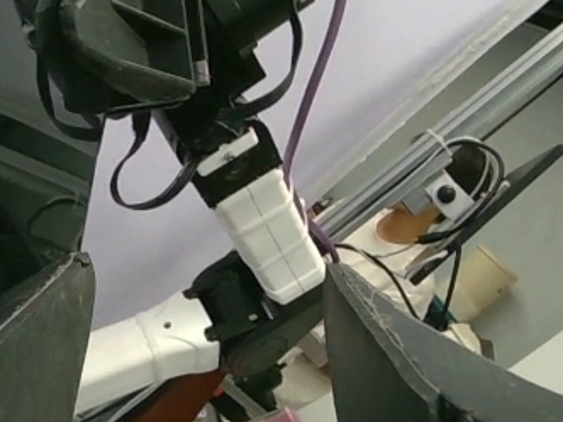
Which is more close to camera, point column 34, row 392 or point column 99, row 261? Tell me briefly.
Point column 34, row 392, I think.
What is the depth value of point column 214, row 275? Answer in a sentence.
It's 59.8 centimetres away.
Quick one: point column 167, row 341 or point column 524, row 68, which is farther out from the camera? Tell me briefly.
point column 524, row 68
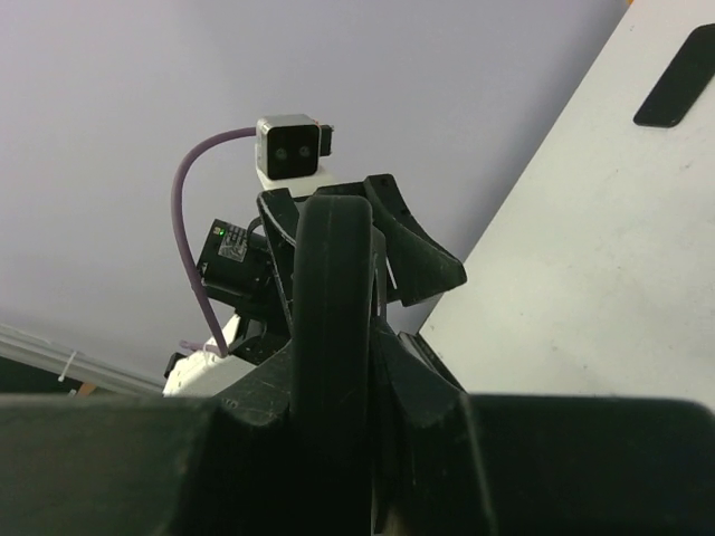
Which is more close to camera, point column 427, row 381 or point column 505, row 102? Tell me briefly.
Point column 427, row 381, I think.
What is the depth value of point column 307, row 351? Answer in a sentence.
It's 7.8 centimetres away.
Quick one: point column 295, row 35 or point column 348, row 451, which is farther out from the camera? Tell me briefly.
point column 295, row 35
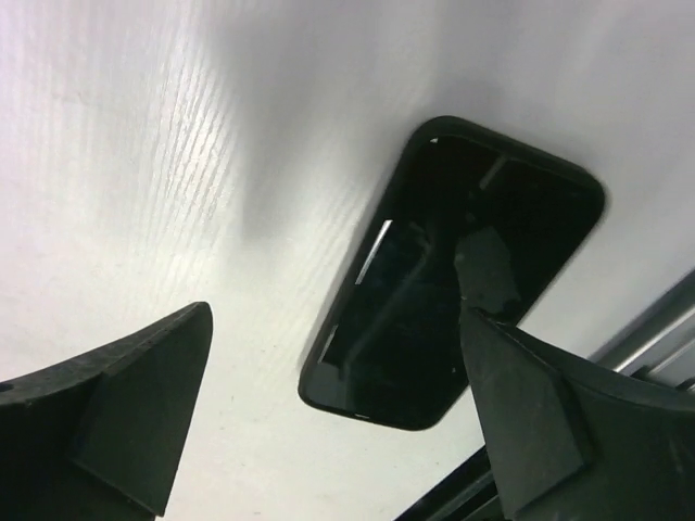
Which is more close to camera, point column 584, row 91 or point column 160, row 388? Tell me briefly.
Point column 160, row 388, I think.
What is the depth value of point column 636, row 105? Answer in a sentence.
It's 14.0 centimetres away.
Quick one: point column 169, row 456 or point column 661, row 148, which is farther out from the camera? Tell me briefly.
point column 661, row 148
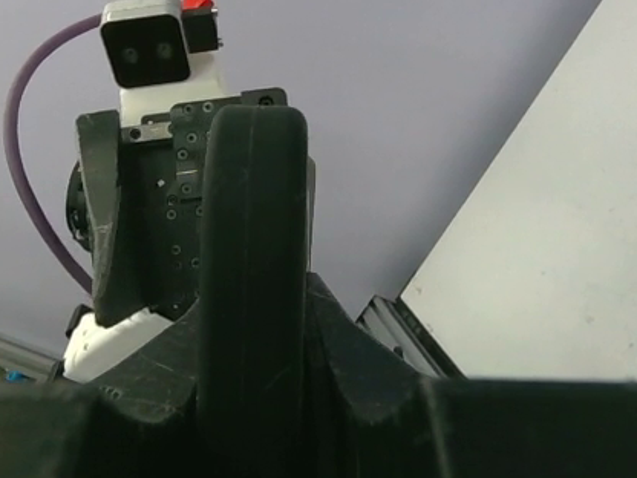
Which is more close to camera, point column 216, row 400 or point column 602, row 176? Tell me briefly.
Point column 216, row 400, I think.
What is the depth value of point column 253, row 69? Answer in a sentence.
It's 75.0 centimetres away.
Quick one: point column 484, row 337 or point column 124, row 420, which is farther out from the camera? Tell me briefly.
point column 484, row 337
